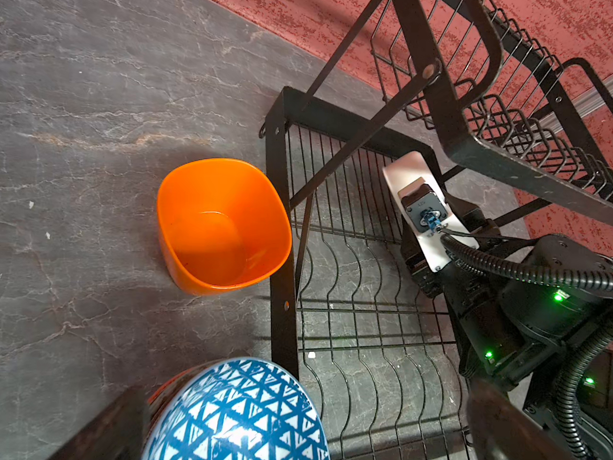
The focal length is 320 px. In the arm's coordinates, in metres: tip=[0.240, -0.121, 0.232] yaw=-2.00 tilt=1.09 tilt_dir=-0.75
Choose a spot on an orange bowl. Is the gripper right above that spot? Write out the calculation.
Orange bowl: at (223, 220)
Spot straight below the gripper: (194, 409)
Offset right in the image: about 0.024 m
Offset up in the image: about 0.171 m
Image right, in the arm's axes = (cos(yaw), sin(yaw)) = (cos(-2.00), sin(-2.00)) = (-0.416, -0.909)
Image up, in the arm's axes = (-sin(yaw), cos(yaw)) = (0.909, -0.416)
Move = offset right * image right + offset up * image up = 0.024 * (-0.416, -0.909) + 0.171 * (0.909, -0.416) = (0.145, -0.093) m
New position = tip + move = (0.240, -0.121) + (0.145, -0.093) = (0.385, -0.214) m
Length of the move = sqrt(0.145^2 + (-0.093)^2) = 0.172 m
Lined up (within 0.02 m)? 0.172 >= 0.02, so no
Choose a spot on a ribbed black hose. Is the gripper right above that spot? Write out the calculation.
Ribbed black hose: at (608, 281)
Spot straight below the gripper: (194, 409)
Offset right in the image: about 0.224 m
Offset up in the image: about 0.067 m
Image right, in the arm's axes = (cos(yaw), sin(yaw)) = (cos(-2.00), sin(-2.00)) = (-0.416, -0.909)
Image up, in the arm's axes = (-sin(yaw), cos(yaw)) = (0.909, -0.416)
Move = offset right * image right + offset up * image up = 0.224 * (-0.416, -0.909) + 0.067 * (0.909, -0.416) = (-0.032, -0.231) m
New position = tip + move = (0.240, -0.121) + (-0.032, -0.231) = (0.208, -0.352) m
Length of the move = sqrt((-0.032)^2 + (-0.231)^2) = 0.233 m
Lined up (within 0.02 m)? 0.233 >= 0.02, so no
